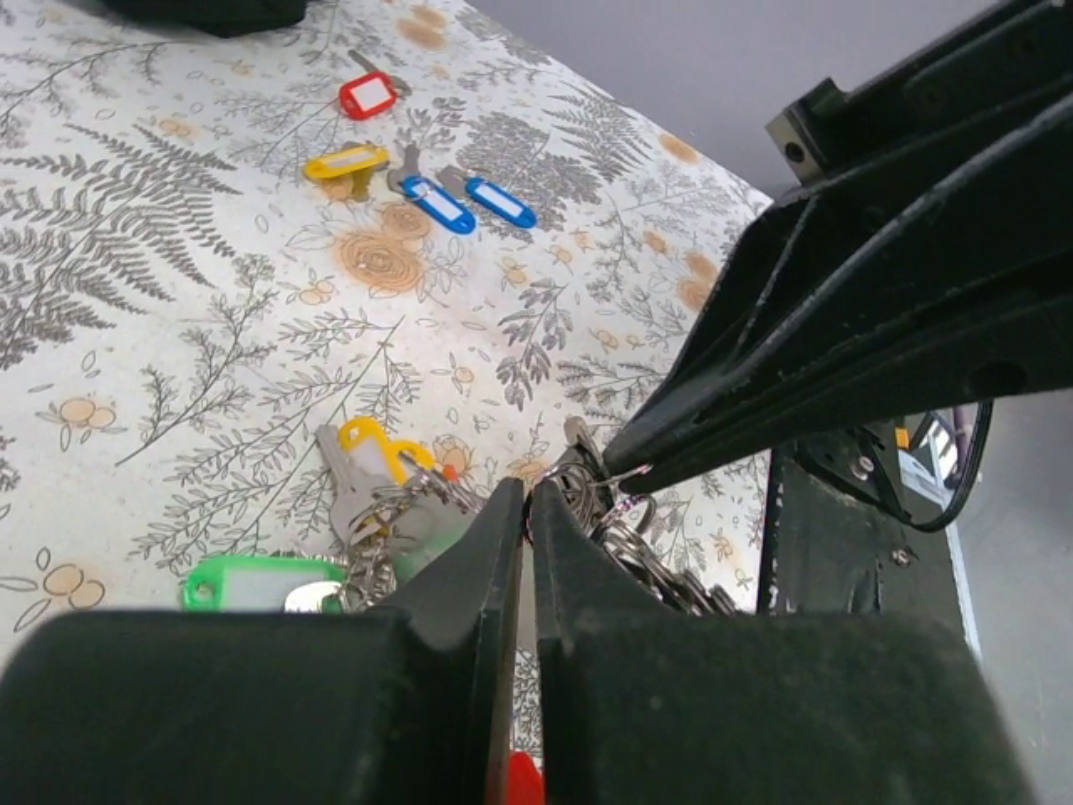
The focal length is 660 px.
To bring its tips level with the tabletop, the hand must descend 9.7 centimetres.
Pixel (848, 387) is 15.4 centimetres above the tabletop.
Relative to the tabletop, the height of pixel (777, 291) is 15.0 centimetres.
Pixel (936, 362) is 16.7 centimetres above the tabletop.
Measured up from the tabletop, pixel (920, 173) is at 18.4 centimetres.
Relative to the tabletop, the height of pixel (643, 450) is 11.6 centimetres.
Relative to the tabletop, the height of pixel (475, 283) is 0.0 centimetres.
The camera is 21.4 centimetres above the tabletop.
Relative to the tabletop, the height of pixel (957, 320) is 17.4 centimetres.
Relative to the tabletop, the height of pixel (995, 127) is 19.8 centimetres.
